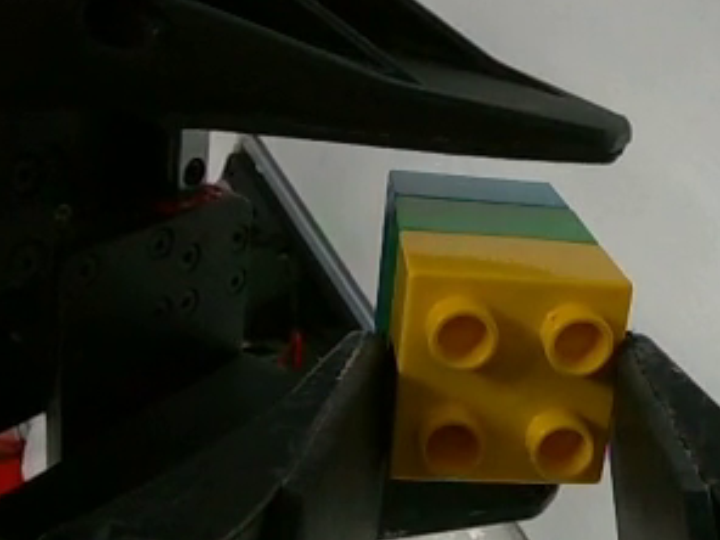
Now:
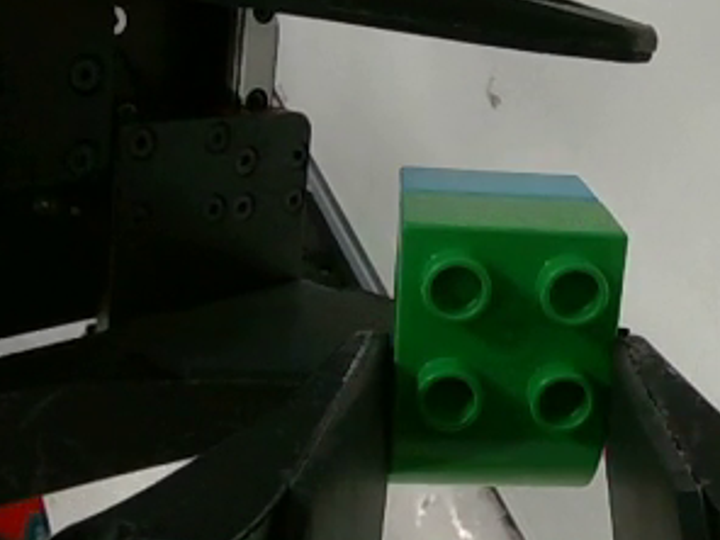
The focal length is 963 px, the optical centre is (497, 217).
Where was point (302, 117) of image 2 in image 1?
moved
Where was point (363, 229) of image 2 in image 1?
[320, 209]
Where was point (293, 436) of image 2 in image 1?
on the gripper
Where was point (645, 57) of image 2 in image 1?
moved
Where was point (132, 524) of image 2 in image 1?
on the gripper
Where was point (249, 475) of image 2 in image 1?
on the gripper
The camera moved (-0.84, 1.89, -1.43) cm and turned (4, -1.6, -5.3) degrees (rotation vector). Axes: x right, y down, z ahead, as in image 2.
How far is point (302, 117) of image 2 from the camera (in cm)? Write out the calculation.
In image 1: it moved, so can't triangulate
Estimated depth: about 20.6 cm
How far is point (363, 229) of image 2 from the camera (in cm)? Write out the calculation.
In image 1: (320, 209)
Lens distortion: small
With the camera's turn undone = (320, 209) rotated by (-4, 1.6, 5.3) degrees = (346, 261)
Parallax in y = 261 - 229 = 32 px
Pixels from centre = 261 - 217 = 44 px
Depth = (focal length * move down - pixels from centre * move ahead) / parallax = (963 * 1.89 - 44 * (-1.43)) / 32 = (1820.07 - (-62.92)) / 32 = 1882.99 / 32 = 58.8 cm
